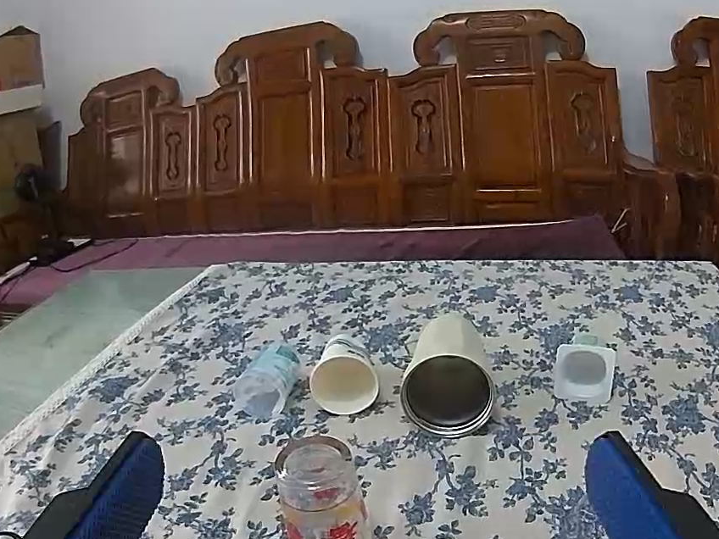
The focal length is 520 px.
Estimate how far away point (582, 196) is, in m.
1.441
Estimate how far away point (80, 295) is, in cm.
101.1
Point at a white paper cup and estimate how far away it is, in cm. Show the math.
Pixel: (346, 386)
Endpoints: (330, 412), (364, 348)
Apparent span = √((364 - 330)² + (412 - 348)²) = 72 px
Real span ≈ 7.9 cm
Distance from the camera = focal length × real span / apparent span = 520 × 7.9 / 72 = 57.1 cm
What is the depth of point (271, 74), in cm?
163.5
